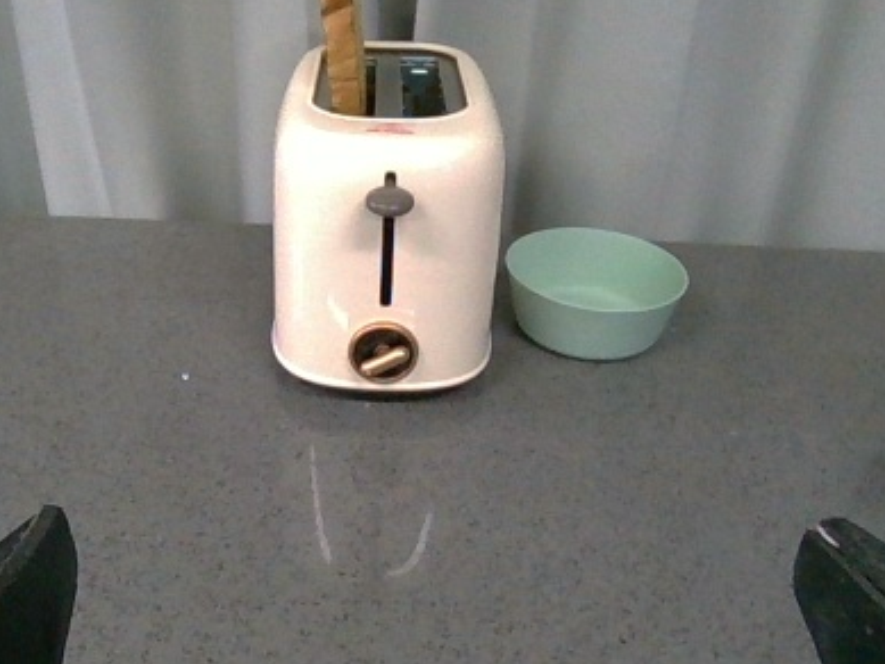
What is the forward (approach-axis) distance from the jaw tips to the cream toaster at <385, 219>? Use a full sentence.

Along the gripper's pointing direction, the cream toaster at <385, 219> lies ahead of the fingertips by 364 mm.

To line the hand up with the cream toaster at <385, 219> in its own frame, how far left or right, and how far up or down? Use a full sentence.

The alignment correction needed for the cream toaster at <385, 219> in the gripper's frame is 11 mm right and 105 mm down.

